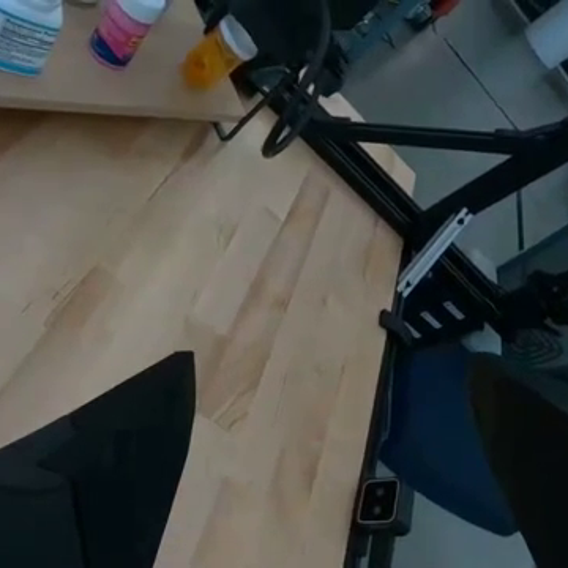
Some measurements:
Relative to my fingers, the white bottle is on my left.
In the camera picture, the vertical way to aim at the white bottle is up.
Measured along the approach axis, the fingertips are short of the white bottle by 311 mm.
